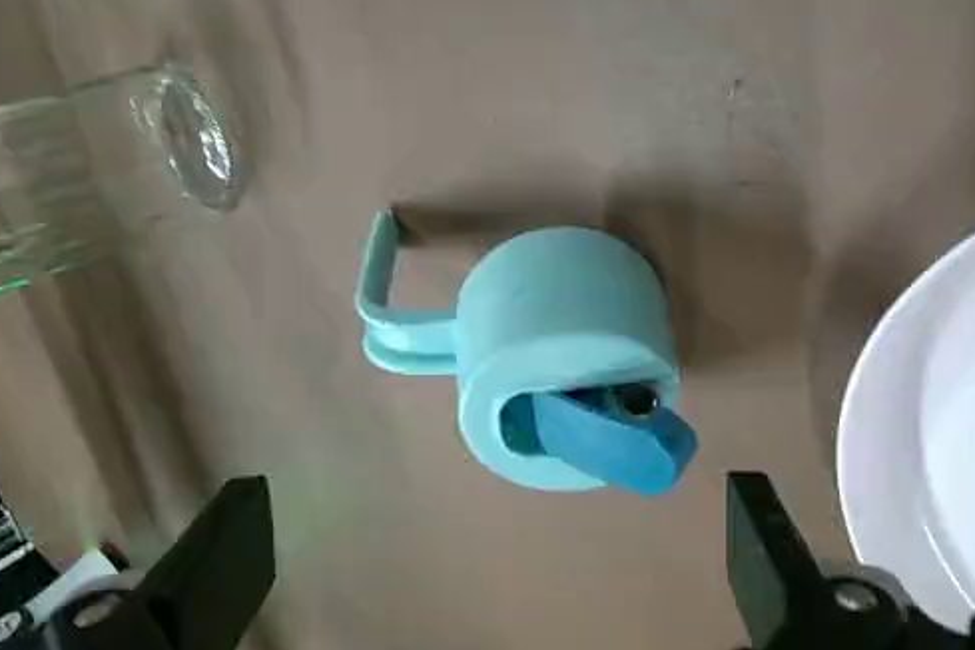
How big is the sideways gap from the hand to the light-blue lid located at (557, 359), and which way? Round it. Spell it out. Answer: One centimetre right
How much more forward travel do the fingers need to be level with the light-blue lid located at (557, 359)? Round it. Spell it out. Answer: Four centimetres
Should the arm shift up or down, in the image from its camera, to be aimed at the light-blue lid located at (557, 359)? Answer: Up
